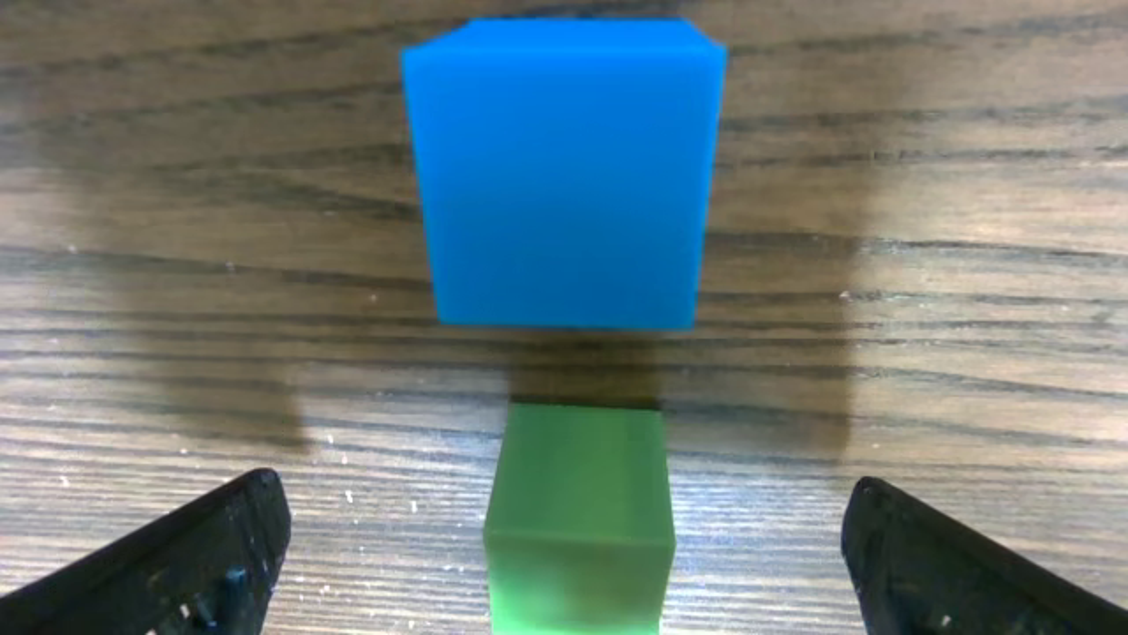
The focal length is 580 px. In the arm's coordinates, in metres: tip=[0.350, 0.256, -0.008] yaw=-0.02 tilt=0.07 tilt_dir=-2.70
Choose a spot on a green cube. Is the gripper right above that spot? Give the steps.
Green cube: at (582, 517)
Spot straight below the gripper: (563, 501)
Gap right in the image ≈ 0.004 m
Gap up in the image ≈ 0.013 m (as if seen from straight overhead; perspective puts the point's pixel below the landing spot)
Image right, in the arm's axes = (cos(yaw), sin(yaw)) = (cos(-0.02), sin(-0.02)) = (1.000, -0.020)
Image up, in the arm's axes = (-sin(yaw), cos(yaw)) = (0.020, 1.000)
Move = gap right · image right + gap up · image up = 0.004 · (1.000, -0.020) + 0.013 · (0.020, 1.000) = (0.004, 0.013) m
New position = tip + move = (0.350, 0.256) + (0.004, 0.013) = (0.354, 0.269) m
Distance to move = √(0.004² + 0.013²) = 0.014 m
Lined up (within 0.02 m)? 0.014 < 0.02, so yes
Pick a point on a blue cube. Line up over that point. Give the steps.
Blue cube: at (566, 106)
Spot straight below the gripper: (563, 501)
Gap right in the image ≈ 0.001 m
Gap up in the image ≈ 0.068 m
Image right, in the arm's axes = (cos(yaw), sin(yaw)) = (cos(-0.02), sin(-0.02)) = (1.000, -0.020)
Image up, in the arm's axes = (-sin(yaw), cos(yaw)) = (0.020, 1.000)
Move = gap right · image right + gap up · image up = 0.001 · (1.000, -0.020) + 0.068 · (0.020, 1.000) = (0.002, 0.068) m
New position = tip + move = (0.350, 0.256) + (0.002, 0.068) = (0.352, 0.324) m
Distance to move = √(0.002² + 0.068²) = 0.068 m
Lined up before the move (within 0.02 m)? 0.068 ≥ 0.02, so no
